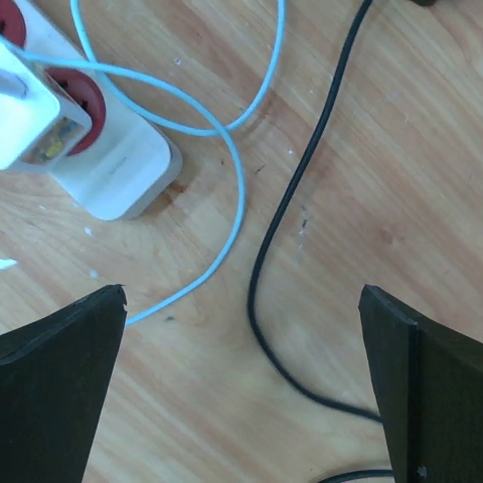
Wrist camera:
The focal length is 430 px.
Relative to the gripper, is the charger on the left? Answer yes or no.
yes
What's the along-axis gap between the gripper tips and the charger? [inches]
The charger is 1.7 inches ahead.
